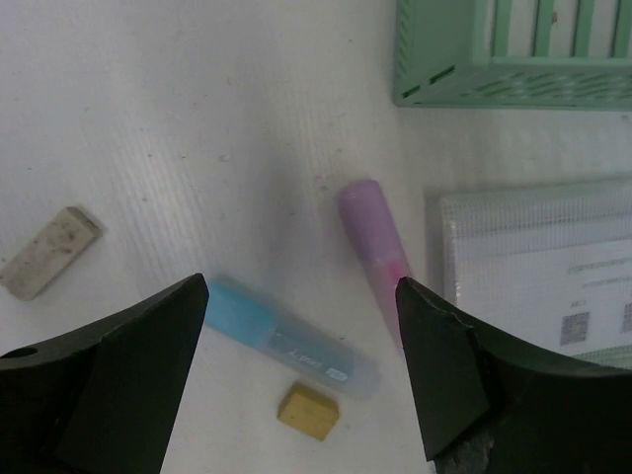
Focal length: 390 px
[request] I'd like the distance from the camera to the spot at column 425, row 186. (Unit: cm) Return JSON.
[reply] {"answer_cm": 22.2}
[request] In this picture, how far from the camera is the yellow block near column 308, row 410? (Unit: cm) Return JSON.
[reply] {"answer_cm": 23.0}
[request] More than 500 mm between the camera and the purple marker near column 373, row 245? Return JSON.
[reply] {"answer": false}
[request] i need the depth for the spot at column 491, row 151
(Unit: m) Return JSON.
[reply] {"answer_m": 0.222}
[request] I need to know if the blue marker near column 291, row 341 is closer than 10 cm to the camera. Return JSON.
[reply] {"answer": false}
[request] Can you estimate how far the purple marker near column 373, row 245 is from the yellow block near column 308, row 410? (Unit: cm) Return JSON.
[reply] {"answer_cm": 10.6}
